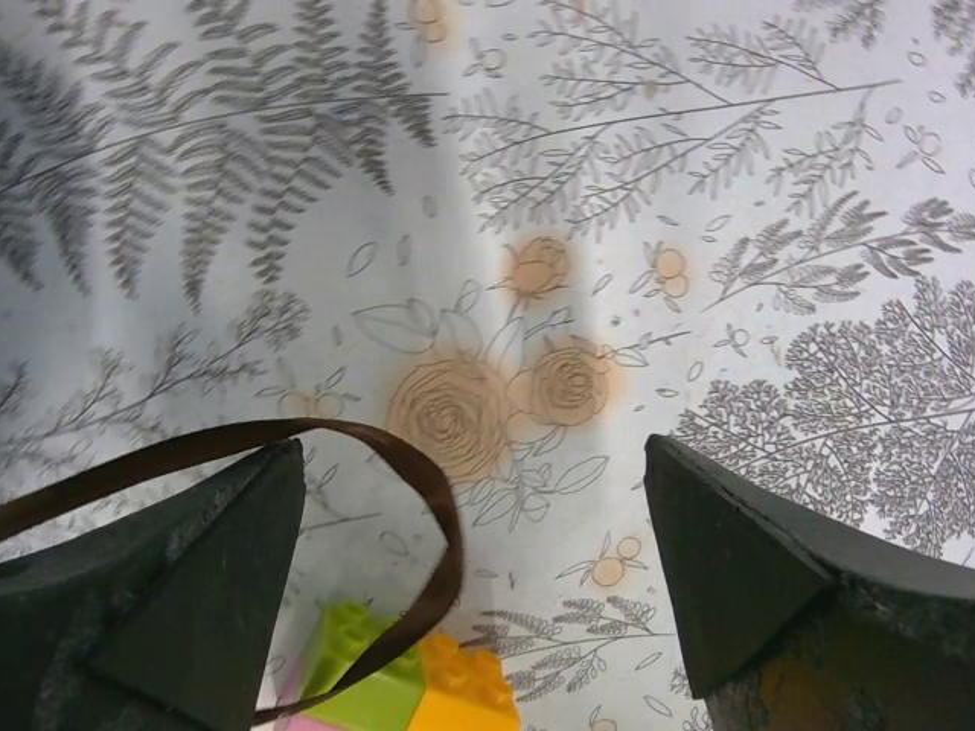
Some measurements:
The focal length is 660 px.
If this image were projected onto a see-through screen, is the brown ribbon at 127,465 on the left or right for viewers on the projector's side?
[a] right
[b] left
[b] left
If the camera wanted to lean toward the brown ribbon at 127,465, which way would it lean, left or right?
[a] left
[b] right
[a] left
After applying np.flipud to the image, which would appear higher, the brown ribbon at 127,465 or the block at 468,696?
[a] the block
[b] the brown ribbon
[a] the block
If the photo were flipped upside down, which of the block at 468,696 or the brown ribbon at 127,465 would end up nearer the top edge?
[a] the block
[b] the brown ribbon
[a] the block
